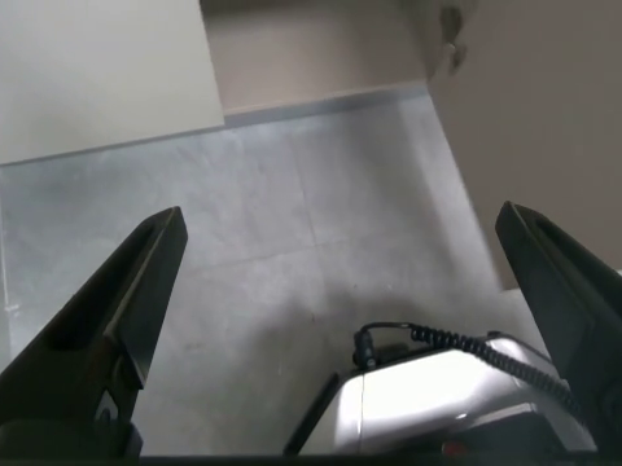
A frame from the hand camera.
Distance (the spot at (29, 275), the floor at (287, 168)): 493 millimeters
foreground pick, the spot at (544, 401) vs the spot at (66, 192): the spot at (544, 401)
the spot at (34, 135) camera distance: 593 millimeters
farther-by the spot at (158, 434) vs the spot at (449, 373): 175 millimeters
